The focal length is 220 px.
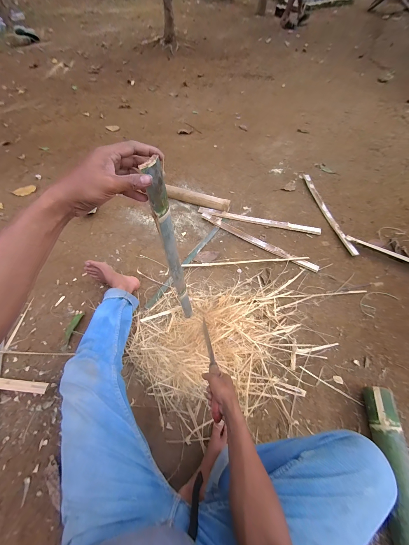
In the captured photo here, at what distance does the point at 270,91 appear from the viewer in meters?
2.210

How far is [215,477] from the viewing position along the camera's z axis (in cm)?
50.2

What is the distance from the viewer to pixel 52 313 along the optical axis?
2.908ft

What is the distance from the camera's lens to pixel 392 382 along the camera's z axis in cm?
78.2

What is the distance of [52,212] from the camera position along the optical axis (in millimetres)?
275

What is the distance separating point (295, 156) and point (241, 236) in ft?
2.998

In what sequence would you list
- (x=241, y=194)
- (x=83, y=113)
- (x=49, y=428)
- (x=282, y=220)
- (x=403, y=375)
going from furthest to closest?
(x=83, y=113)
(x=241, y=194)
(x=282, y=220)
(x=403, y=375)
(x=49, y=428)

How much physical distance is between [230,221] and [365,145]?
4.587 ft

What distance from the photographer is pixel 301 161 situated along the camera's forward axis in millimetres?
1548

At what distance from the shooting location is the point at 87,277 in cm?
100.8

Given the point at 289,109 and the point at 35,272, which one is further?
the point at 289,109

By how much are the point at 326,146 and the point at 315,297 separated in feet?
4.524

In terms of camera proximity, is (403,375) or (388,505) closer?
(388,505)

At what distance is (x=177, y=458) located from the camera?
63.7cm

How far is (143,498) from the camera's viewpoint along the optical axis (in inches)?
16.48

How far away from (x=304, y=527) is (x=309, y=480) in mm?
61

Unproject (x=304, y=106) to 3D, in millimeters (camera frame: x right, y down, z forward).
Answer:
(951, -1581, 2080)

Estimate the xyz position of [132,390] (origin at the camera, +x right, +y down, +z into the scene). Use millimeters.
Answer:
(-248, 404, 748)

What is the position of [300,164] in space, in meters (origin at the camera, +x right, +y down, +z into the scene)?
(0.668, -0.755, 1.523)

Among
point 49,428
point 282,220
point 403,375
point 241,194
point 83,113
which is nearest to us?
point 49,428

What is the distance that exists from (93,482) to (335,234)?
51.63 inches

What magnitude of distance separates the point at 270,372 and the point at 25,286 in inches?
28.83

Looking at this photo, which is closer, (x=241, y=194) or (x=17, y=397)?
(x=17, y=397)
